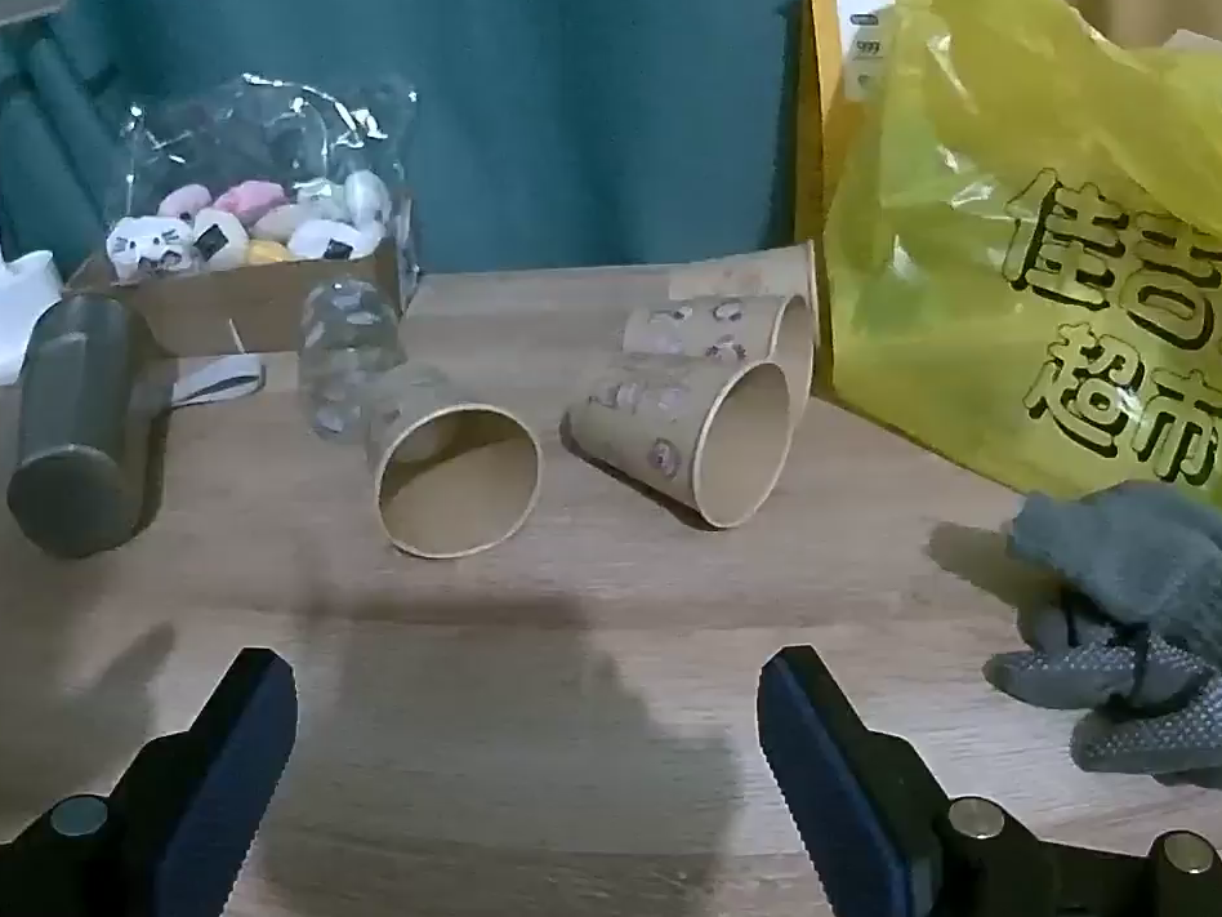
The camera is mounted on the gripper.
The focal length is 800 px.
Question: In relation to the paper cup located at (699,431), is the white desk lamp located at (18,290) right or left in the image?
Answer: left

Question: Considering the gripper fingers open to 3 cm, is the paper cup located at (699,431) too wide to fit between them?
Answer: yes

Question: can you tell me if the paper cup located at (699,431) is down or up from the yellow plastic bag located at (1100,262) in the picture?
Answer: down

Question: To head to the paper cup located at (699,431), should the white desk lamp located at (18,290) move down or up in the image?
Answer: down

